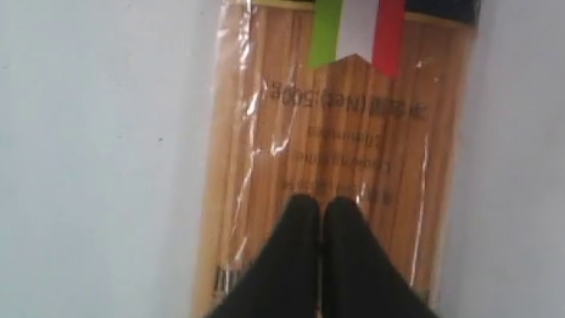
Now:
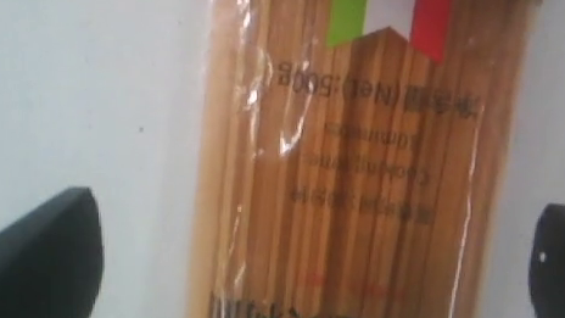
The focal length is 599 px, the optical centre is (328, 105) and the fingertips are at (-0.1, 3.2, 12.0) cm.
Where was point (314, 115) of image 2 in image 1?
[300, 121]
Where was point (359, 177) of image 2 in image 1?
[336, 168]
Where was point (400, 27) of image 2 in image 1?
[364, 53]
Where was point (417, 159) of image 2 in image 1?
[381, 153]
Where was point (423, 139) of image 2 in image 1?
[385, 138]
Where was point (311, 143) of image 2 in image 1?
[297, 143]
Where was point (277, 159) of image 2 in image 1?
[270, 156]
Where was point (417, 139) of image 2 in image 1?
[380, 138]
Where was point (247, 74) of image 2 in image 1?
[247, 92]
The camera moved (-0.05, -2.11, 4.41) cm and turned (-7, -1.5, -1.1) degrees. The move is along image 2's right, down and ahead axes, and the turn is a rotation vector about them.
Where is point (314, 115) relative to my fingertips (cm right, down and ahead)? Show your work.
Match in image 1: (300, 121)
Lens distortion: small
Without the rotation = (300, 121) rotated by (7, 1.5, 1.1) degrees = (316, 47)
Parallax in y = 47 - 115 = -68 px
Pixels from centre = 47 - 105 = -58 px
Depth = (focal length * move down - pixels from centre * move ahead) / parallax = (599 * (-2.11) - (-58) * 4.41) / (-68) = (-1263.89 - (-255.78)) / (-68) = -1008.11 / (-68) = 14.8 cm
Right of the camera = (x - centre x) * depth / focal length = (314 - 328) * 14.8 / 599 = -0.3 cm
Down from the camera = (y - centre y) * depth / focal length = (115 - 105) * 14.8 / 599 = 0.2 cm
From the fingertips = (right, down, depth) - fingertips = (-0.3, 0.2, 14.8) - (-0.1, 3.2, 12.0) = (-0.2, -3.0, 2.8) cm
Would closing now pinch that exact spot? no
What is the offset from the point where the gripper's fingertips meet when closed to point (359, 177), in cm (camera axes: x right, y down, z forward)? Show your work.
Match in image 1: (336, 168)
Lens distortion: small
Without the rotation = (336, 168) rotated by (7, 1.5, 1.1) degrees = (351, 95)
Parallax in y = 95 - 177 = -82 px
Pixels from centre = 95 - 105 = -10 px
Depth = (focal length * move down - pixels from centre * move ahead) / parallax = (599 * (-2.11) - (-10) * 4.41) / (-82) = (-1263.89 - (-44.1)) / (-82) = -1219.79 / (-82) = 14.9 cm
Right of the camera = (x - centre x) * depth / focal length = (359 - 328) * 14.9 / 599 = 0.8 cm
Down from the camera = (y - centre y) * depth / focal length = (177 - 105) * 14.9 / 599 = 1.8 cm
From the fingertips = (right, down, depth) - fingertips = (0.8, 1.8, 14.9) - (-0.1, 3.2, 12.0) = (0.9, -1.4, 2.9) cm
Would closing now pinch that exact spot? no
